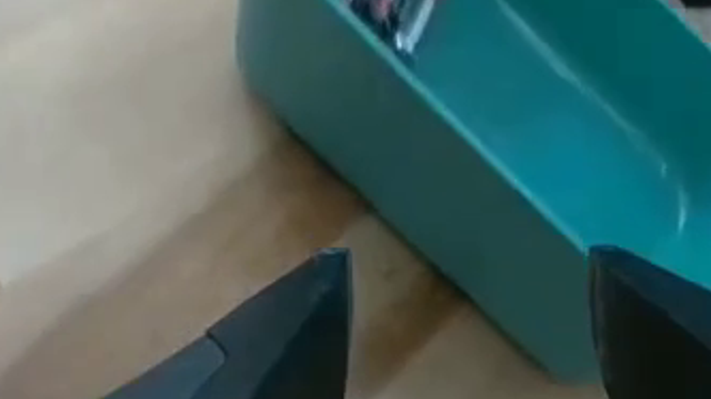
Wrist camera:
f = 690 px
| gripper tip distance to the bin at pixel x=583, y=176 | 18.1 centimeters |
